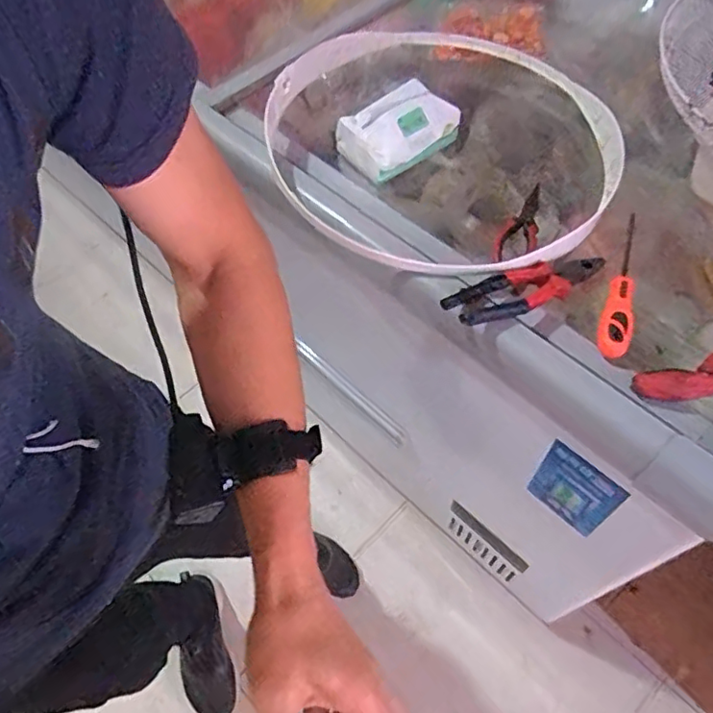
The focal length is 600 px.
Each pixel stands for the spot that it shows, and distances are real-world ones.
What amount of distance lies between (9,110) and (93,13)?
0.057 meters

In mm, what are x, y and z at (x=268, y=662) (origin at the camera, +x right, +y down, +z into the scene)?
(-52, 179, 352)

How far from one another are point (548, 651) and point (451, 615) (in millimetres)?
199

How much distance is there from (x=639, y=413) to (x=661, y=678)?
33.03 inches

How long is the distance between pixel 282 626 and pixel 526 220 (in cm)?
56.0

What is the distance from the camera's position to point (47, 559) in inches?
17.55

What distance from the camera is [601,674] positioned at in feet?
3.807

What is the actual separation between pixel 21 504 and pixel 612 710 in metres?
1.172

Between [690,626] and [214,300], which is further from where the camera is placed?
[690,626]

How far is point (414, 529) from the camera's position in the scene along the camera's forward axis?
1.325 metres

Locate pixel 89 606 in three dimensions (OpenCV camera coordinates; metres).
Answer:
(-0.229, 0.215, 0.517)

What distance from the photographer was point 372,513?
137.0 cm

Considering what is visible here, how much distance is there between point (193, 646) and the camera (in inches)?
44.85

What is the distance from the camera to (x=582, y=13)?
1.206 m

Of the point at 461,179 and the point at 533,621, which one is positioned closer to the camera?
the point at 461,179

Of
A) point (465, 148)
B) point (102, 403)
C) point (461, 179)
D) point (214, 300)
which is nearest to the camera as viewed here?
point (214, 300)

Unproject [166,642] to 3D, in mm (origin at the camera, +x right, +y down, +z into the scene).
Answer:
(-357, 538, 1131)

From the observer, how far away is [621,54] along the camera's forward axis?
3.681ft

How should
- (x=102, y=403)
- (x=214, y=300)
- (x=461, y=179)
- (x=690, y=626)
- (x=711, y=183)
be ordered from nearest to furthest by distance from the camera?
(x=214, y=300), (x=102, y=403), (x=711, y=183), (x=461, y=179), (x=690, y=626)

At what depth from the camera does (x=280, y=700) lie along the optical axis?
0.340 m

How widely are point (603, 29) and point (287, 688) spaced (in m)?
1.299

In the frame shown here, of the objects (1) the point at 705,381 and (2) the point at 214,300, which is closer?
(2) the point at 214,300

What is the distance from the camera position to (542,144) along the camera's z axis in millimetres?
1049
